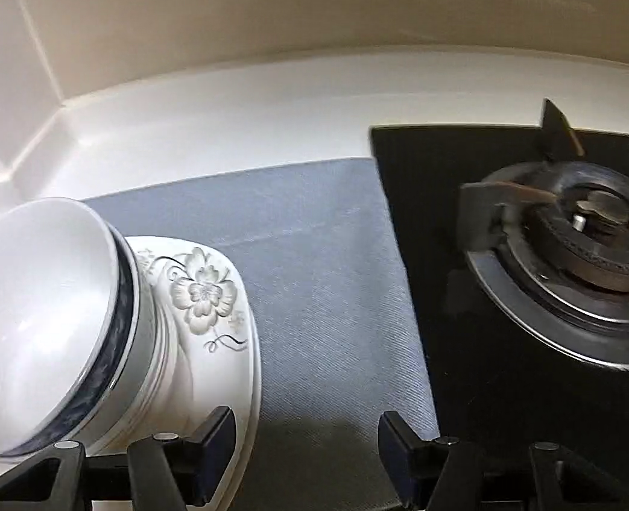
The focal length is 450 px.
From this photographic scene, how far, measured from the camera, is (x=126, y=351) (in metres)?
0.14

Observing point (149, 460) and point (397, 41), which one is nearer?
point (149, 460)

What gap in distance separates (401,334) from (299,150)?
0.23 metres

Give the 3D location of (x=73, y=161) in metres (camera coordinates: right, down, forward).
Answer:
(-0.283, -0.119, 0.476)

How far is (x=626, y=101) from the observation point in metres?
0.44

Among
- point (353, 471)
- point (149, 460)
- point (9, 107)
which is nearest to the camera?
point (149, 460)

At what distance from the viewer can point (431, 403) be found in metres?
0.21

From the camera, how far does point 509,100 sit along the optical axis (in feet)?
1.49

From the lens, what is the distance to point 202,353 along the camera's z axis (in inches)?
8.40

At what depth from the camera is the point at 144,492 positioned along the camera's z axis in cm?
6.8

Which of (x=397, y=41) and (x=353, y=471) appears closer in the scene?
(x=353, y=471)

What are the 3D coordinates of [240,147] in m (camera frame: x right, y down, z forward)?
(-0.071, -0.106, 0.429)

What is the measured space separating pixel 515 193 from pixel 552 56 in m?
0.30

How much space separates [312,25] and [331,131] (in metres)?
0.12

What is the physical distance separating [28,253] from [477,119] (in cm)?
41.6

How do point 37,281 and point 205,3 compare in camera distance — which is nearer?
point 37,281

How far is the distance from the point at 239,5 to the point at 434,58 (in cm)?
21.1

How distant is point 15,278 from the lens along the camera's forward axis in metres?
0.17

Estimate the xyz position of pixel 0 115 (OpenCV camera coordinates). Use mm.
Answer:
(-320, -158, 371)

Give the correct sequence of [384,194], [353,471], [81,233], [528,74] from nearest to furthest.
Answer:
[81,233], [353,471], [384,194], [528,74]

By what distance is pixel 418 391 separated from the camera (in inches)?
8.30

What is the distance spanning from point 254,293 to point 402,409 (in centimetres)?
12.9

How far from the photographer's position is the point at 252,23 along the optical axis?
0.43 metres
